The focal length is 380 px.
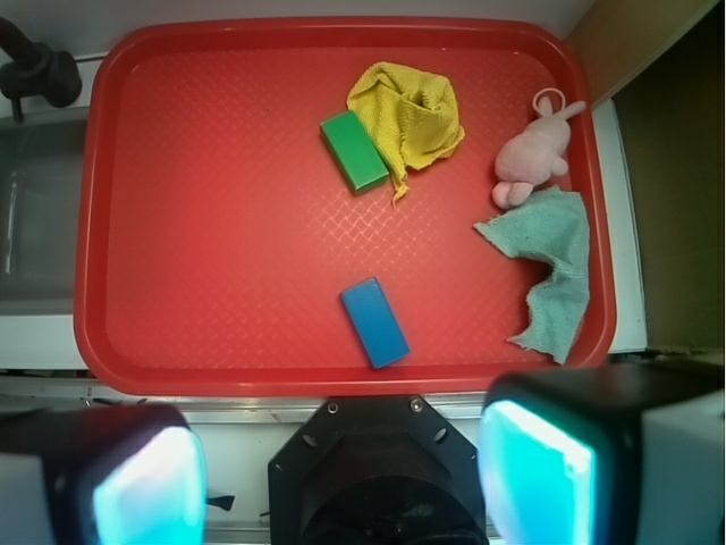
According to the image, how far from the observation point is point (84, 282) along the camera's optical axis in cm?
27.4

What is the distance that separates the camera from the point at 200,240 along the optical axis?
29.4cm

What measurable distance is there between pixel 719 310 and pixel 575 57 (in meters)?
0.236

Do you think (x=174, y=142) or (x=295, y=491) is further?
(x=174, y=142)

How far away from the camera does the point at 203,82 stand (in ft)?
0.998

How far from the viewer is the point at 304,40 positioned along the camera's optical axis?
0.304m

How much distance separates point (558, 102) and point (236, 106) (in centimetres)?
27.3

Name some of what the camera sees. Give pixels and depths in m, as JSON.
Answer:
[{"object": "blue block", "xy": [374, 323], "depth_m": 0.277}, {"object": "green block", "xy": [355, 152], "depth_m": 0.291}, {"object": "yellow cloth", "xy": [413, 112], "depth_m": 0.277}, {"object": "pale teal cloth", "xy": [571, 246], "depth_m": 0.273}]

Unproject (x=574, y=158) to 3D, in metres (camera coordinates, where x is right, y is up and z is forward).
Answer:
(0.191, 0.100, 0.301)

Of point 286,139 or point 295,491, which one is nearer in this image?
point 295,491

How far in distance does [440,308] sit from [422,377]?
0.182 ft

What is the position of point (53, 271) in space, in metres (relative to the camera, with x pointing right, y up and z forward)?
(-0.239, 0.005, 0.292)

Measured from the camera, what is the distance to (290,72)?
30.6 cm

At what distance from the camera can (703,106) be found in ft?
0.762

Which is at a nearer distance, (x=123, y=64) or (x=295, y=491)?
(x=295, y=491)

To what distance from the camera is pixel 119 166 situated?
0.977 ft

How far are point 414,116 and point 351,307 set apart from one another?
0.151 meters

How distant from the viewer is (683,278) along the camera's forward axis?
26.5 cm
